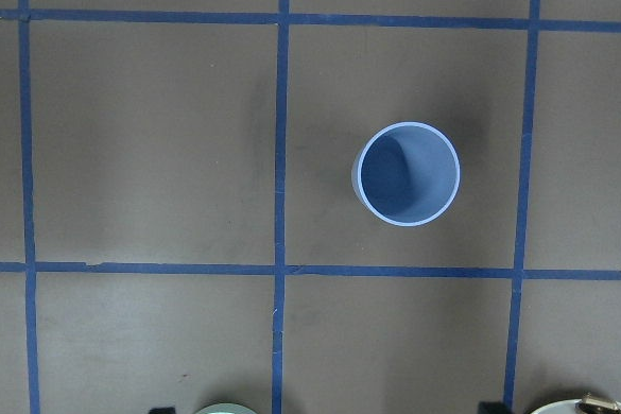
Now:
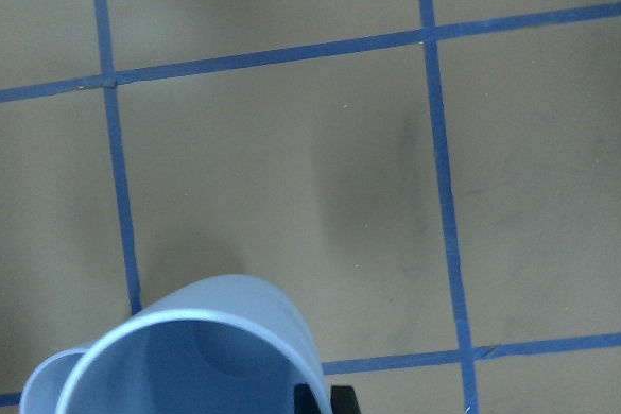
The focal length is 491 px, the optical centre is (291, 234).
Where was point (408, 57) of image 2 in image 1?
[265, 34]
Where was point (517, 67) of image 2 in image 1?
[346, 55]
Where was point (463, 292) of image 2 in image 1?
[283, 222]
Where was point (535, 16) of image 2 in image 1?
[364, 17]
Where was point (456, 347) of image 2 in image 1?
[273, 263]
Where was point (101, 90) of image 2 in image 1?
[16, 22]
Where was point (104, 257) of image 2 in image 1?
[6, 158]
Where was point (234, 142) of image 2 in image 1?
[120, 81]
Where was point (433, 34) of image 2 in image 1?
[286, 19]
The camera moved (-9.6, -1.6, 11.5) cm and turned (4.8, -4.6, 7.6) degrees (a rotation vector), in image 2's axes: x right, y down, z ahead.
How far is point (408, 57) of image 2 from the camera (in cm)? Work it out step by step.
Match in image 1: (265, 34)
Lens distortion: small
With the camera's turn undone = (265, 34) rotated by (-4.8, 4.6, -7.6) degrees = (282, 83)
Shift in x = 282 - 408 = -126 px
Pixels from centre = 282 - 291 = -9 px
Depth = (focal length * move right - pixels from centre * move ahead) / shift = (491 * (-9.6) - (-9) * 11.5) / (-126) = (-4713.6 - (-103.5)) / (-126) = -4610.1 / (-126) = 36.6 cm
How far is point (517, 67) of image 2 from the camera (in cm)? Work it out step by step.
Match in image 1: (346, 55)
Lens distortion: small
With the camera's turn undone = (346, 55) rotated by (-4.8, 4.6, -7.6) degrees = (363, 91)
Shift in x = 363 - 517 = -154 px
Pixels from centre = 363 - 291 = 72 px
Depth = (focal length * move right - pixels from centre * move ahead) / shift = (491 * (-9.6) - 72 * 11.5) / (-154) = (-4713.6 - 828) / (-154) = -5541.6 / (-154) = 36.0 cm
